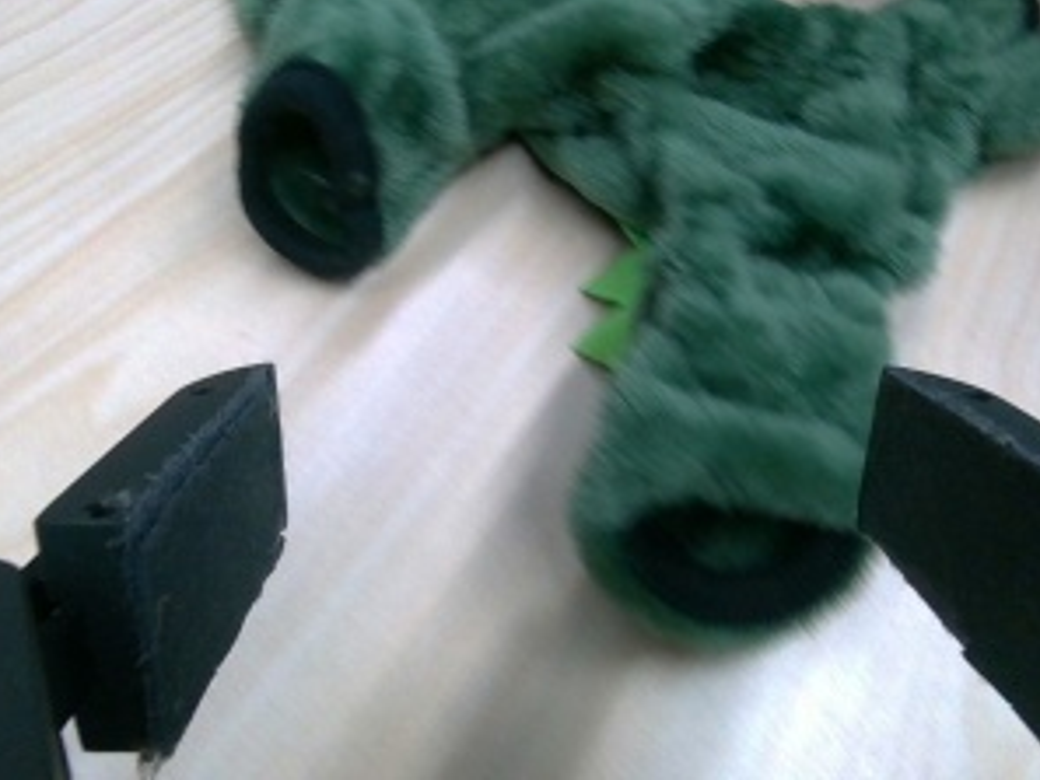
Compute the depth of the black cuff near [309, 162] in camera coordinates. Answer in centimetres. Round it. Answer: ~17 centimetres
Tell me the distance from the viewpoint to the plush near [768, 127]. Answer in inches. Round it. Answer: ~7 inches
